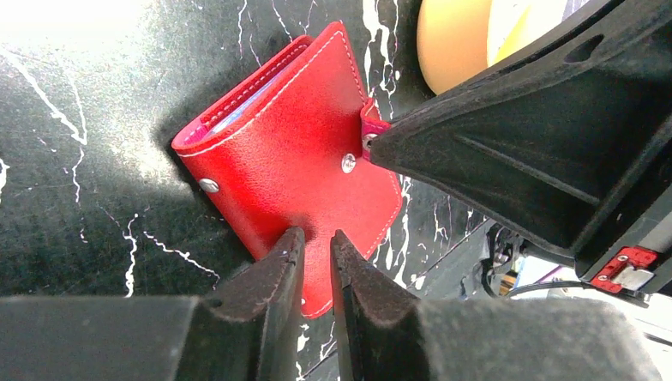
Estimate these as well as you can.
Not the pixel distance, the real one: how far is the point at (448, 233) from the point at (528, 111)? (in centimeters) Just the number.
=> 19.2
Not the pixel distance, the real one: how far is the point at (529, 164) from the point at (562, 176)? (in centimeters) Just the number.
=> 1.0
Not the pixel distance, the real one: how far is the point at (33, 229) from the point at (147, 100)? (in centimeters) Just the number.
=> 4.7
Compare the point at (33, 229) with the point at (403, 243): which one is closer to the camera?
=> point at (33, 229)
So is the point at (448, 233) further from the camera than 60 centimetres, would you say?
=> no
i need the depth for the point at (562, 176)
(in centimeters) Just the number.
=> 11.6
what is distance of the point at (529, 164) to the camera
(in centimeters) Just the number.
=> 12.0
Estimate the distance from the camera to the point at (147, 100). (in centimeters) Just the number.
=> 10.9
